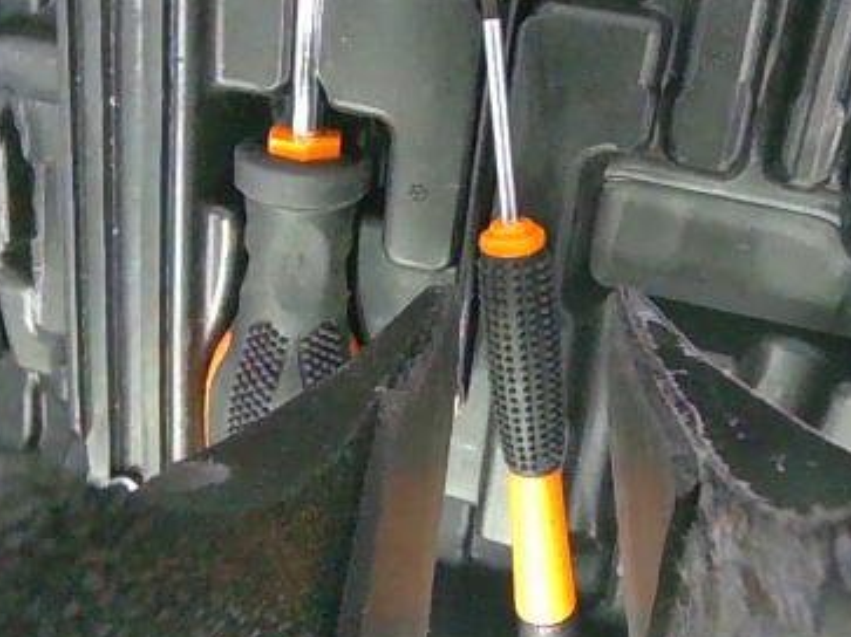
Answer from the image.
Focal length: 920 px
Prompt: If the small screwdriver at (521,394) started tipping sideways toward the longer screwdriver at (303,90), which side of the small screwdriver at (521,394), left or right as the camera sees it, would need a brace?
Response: Left

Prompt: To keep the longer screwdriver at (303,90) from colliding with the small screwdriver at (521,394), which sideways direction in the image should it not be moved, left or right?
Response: Right

